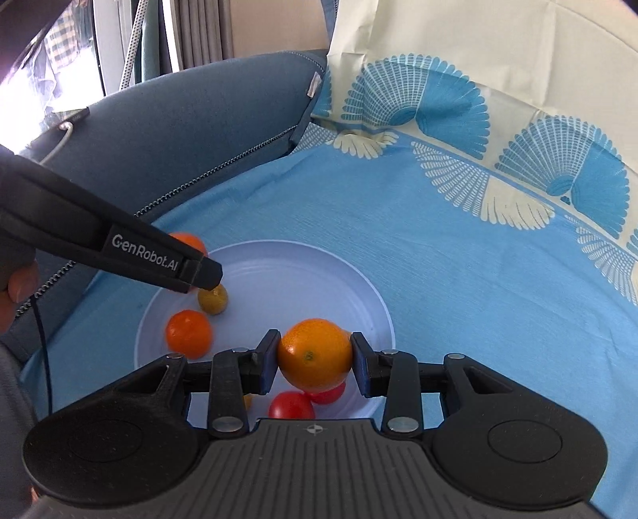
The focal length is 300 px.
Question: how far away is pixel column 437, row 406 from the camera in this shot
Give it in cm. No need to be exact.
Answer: 18

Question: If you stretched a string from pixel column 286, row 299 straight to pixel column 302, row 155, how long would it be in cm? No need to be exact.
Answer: 25

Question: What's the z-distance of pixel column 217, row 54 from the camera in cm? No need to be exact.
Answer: 71

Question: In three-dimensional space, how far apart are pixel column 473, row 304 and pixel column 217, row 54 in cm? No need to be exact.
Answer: 95

